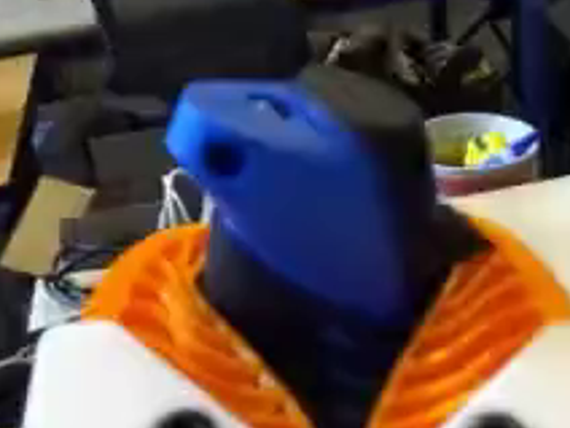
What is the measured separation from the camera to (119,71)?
5.071 feet

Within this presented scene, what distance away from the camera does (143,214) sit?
94.4 cm

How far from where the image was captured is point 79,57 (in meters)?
1.769

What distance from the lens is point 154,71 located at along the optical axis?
5.119 ft
